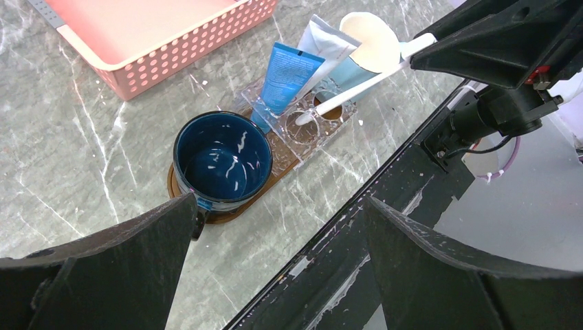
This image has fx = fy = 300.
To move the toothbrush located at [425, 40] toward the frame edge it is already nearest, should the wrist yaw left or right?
left
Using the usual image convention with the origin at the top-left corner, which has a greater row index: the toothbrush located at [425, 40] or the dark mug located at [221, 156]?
the dark mug
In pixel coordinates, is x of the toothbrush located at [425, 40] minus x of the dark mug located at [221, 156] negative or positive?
positive
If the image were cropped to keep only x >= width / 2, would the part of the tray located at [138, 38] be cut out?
yes
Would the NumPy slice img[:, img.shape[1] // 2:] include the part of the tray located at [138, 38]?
no
